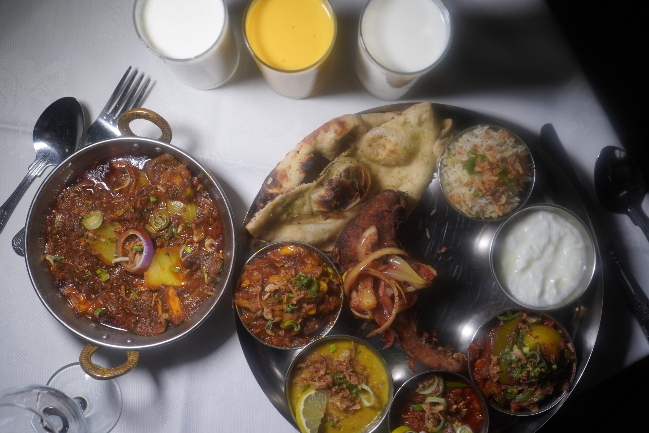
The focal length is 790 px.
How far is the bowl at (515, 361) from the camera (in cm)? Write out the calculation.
Endpoints: (468, 361), (575, 361)
Actual span ~ 9.4 cm
Apparent span = 575 - 468 = 107 px
Depth = focal length * actual span / apparent span = 790 * 9.4 / 107 = 69.4 cm
